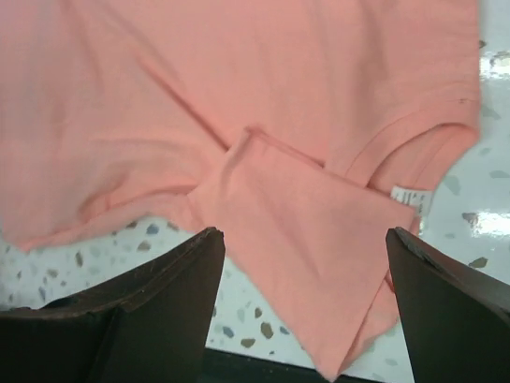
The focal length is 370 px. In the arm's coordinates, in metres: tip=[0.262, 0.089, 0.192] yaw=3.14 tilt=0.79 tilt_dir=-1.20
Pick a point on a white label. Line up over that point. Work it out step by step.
White label: pixel (409, 198)
Spot straight below the gripper: (379, 180)
Offset right in the picture ~ 0.026 m
Offset up in the picture ~ -0.014 m
Picture right, in the arm's axes = (cos(yaw), sin(yaw)) = (cos(3.14), sin(3.14)) = (-1.000, 0.002)
Picture up, in the arm's axes = (-sin(yaw), cos(yaw)) = (-0.002, -1.000)
Move = offset right * picture right + offset up * picture up = 0.026 * (-1.000, 0.002) + (-0.014) * (-0.002, -1.000) = (-0.026, 0.014) m
New position = tip + move = (0.262, 0.089) + (-0.026, 0.014) = (0.236, 0.103) m
Length of the move = sqrt((-0.026)**2 + 0.014**2) = 0.030 m
Lined up before the move (within 0.02 m)? 0.030 >= 0.02, so no
